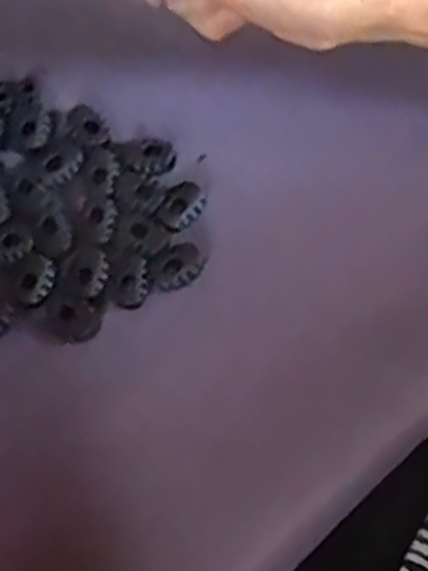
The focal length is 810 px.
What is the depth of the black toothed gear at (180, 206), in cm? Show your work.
Opposite edges: (194, 183), (168, 230)
True size ≈ 2.3 cm
Size in the image = √((194 − 168)² + (230 − 183)²) = 54 px
Depth = focal length × true size / size in the image = 810 × 2.3 / 54 = 34.5 cm
